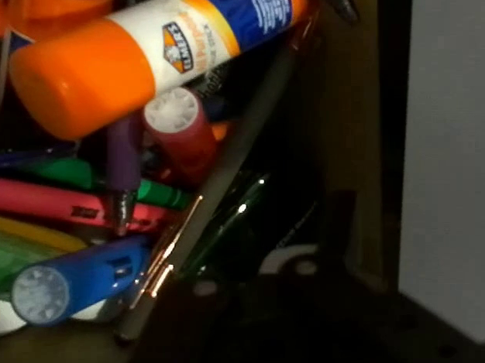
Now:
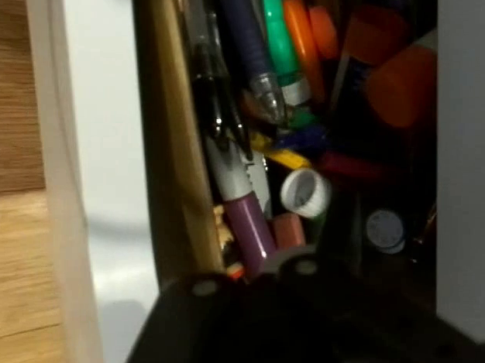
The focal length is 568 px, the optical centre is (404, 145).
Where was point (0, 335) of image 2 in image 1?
out of view
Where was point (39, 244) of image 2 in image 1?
out of view
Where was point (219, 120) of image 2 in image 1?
out of view
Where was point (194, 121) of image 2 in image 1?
out of view
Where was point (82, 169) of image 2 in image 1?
out of view
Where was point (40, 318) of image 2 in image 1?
out of view
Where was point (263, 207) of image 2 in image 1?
out of view
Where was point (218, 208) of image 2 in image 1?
out of view
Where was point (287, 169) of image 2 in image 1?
out of view
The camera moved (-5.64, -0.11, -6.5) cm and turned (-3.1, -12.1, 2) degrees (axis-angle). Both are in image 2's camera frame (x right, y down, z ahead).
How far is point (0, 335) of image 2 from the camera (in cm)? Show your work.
Same point in image 1: out of view, so can't triangulate
Depth by eye ≈ 52.8 cm
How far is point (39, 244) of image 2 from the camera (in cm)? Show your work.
Same point in image 1: out of view, so can't triangulate
Depth by eye ≈ 53.8 cm
